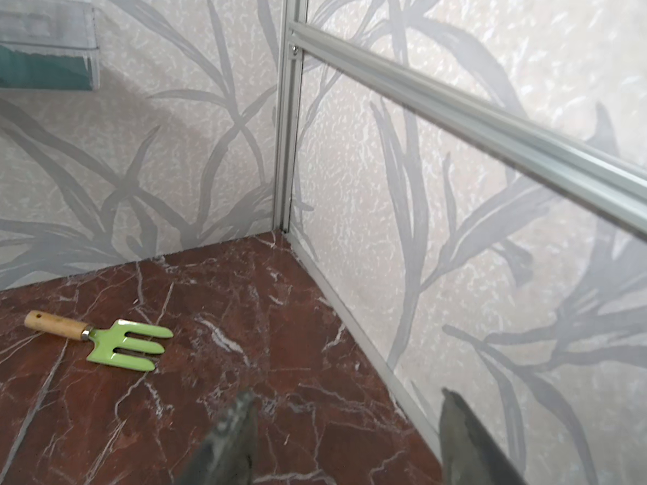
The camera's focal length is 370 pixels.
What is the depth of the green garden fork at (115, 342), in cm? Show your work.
Physical span ≈ 18.5 cm
Edges: (28, 327), (164, 351)
Span in pixels = √((164 − 28)² + (351 − 327)²) = 138 px
Depth = focal length × physical span / span in pixels = 370 × 18.5 / 138 = 49.6 cm
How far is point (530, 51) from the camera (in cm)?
33.8
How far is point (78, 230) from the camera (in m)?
0.637
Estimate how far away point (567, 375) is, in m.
0.352
